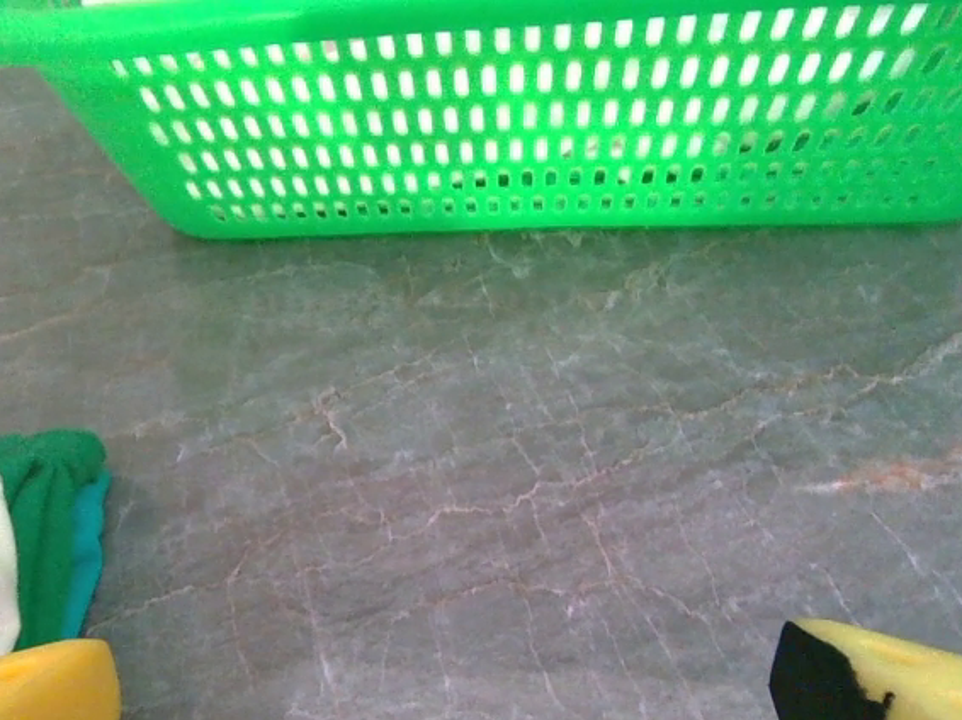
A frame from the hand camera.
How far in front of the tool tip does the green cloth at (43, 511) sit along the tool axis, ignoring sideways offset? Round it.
0.06 meters

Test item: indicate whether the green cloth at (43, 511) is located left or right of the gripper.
left

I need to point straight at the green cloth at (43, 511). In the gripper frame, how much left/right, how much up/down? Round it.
left: 0.10 meters / down: 0.02 meters

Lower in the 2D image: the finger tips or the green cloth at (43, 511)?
the finger tips

